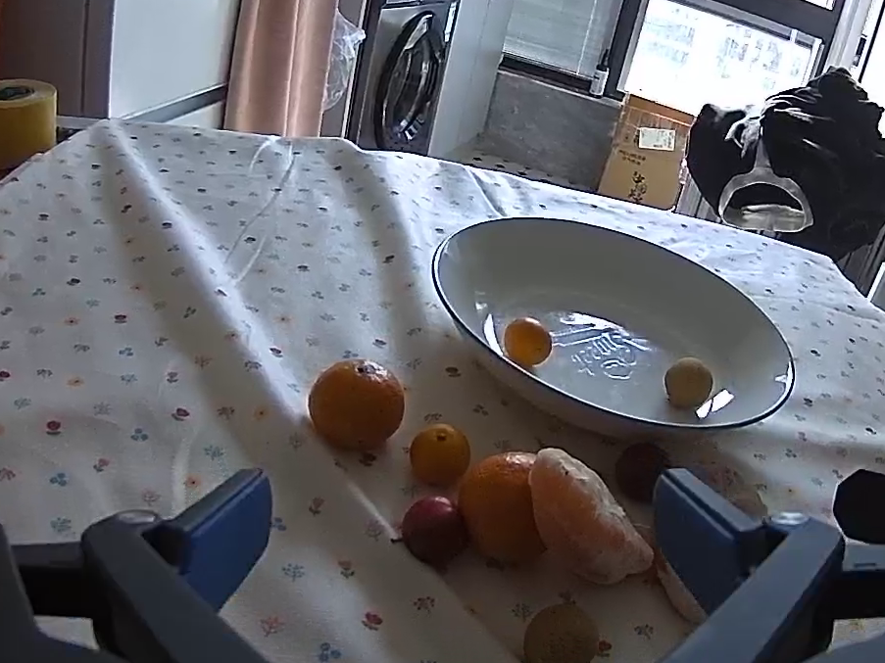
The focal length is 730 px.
the mandarin @ column 357, row 404 - width: 3.9 cm
depth at the brownish round fruit @ column 560, row 637: 22.1 cm
farther target (the white bowl @ column 744, row 316, the mandarin @ column 357, row 404): the white bowl
